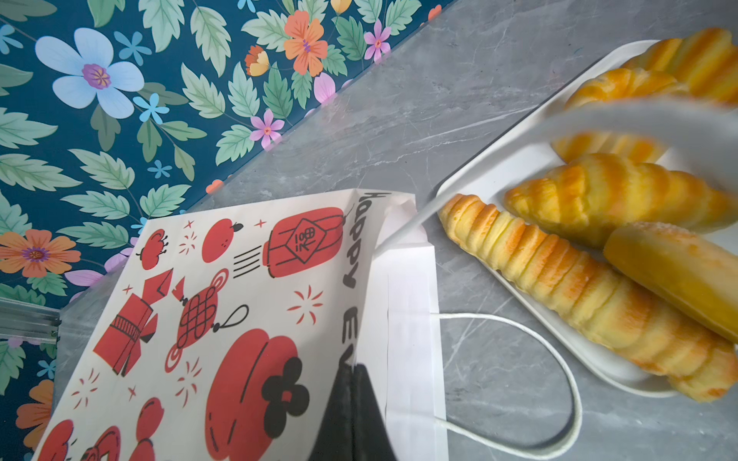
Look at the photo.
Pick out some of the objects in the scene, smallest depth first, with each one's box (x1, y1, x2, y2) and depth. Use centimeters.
- yellow oblong bread: [582, 278, 659, 352], 16.9 cm
- spiral bread roll: [439, 194, 738, 401], 17.2 cm
- yellow oblong bread: [568, 265, 621, 329], 17.9 cm
- yellow oblong bread: [547, 251, 600, 320], 18.9 cm
- yellow oblong bread: [530, 239, 579, 300], 19.5 cm
- yellow oblong bread: [517, 235, 560, 293], 20.0 cm
- yellow croissant: [504, 154, 738, 249], 20.3 cm
- yellow oblong bread: [503, 226, 547, 279], 20.6 cm
- yellow croissant: [552, 68, 689, 163], 23.4 cm
- white tray: [439, 40, 738, 398], 27.4 cm

